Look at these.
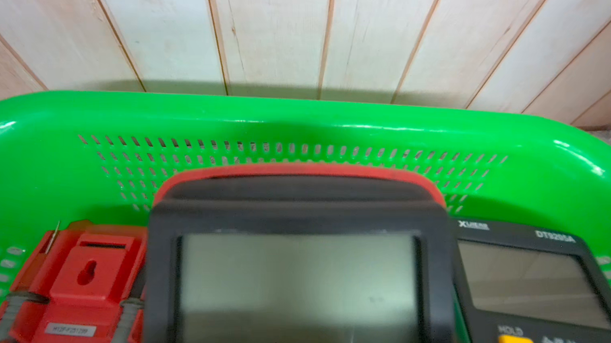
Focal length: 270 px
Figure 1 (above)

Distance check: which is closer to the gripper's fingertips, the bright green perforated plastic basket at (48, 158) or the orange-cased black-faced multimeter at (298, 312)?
The orange-cased black-faced multimeter.
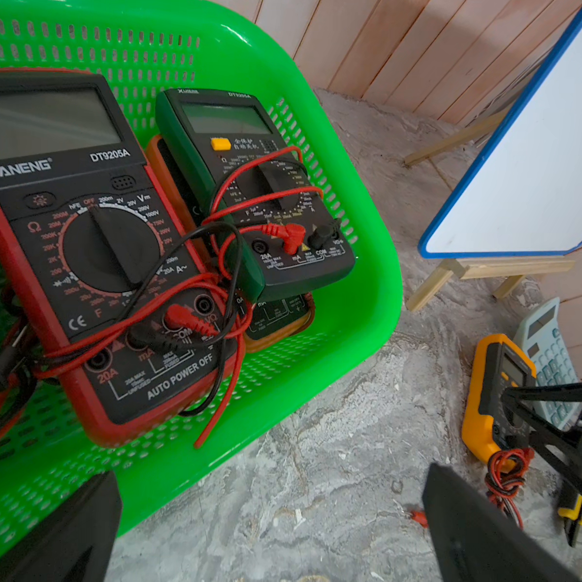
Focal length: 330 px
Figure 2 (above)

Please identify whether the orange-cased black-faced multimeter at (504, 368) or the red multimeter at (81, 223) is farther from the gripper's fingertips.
The orange-cased black-faced multimeter.
